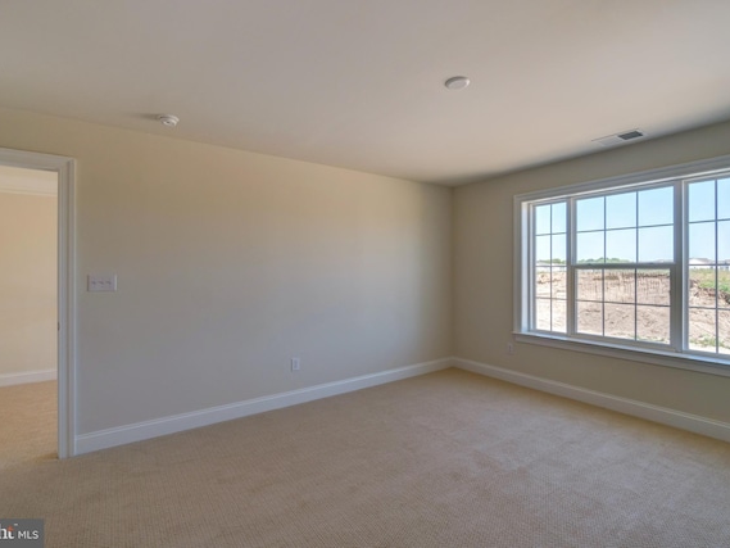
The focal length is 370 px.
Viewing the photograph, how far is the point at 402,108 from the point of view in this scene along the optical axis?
261cm

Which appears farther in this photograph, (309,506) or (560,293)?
(560,293)

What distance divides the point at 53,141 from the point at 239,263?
160 cm

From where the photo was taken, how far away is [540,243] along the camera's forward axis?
14.2 ft

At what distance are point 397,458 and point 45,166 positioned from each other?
10.9 ft

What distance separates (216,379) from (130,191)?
1.74m

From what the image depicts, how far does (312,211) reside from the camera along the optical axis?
3.90m

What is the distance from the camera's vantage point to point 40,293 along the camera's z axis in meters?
4.66

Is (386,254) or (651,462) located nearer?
(651,462)

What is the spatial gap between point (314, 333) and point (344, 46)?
109 inches

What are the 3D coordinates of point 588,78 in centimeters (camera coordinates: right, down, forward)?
(135, -118, 222)

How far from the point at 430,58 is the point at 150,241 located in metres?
2.55

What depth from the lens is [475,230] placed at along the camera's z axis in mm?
4880

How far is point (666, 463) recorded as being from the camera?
2560 millimetres

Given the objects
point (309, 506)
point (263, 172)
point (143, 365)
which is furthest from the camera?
point (263, 172)

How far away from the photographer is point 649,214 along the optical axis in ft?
11.2

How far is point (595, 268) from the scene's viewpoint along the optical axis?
12.5 ft

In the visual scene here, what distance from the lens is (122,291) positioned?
2.96 metres

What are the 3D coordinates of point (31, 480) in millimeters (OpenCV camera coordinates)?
(-2147, 1330, 2381)

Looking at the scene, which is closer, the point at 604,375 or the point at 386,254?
the point at 604,375

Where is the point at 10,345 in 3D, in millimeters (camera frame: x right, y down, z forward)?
(-4225, 858, 4415)

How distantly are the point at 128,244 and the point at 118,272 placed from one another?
0.78ft

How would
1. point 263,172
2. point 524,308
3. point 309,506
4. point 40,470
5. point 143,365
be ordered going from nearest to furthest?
point 309,506
point 40,470
point 143,365
point 263,172
point 524,308
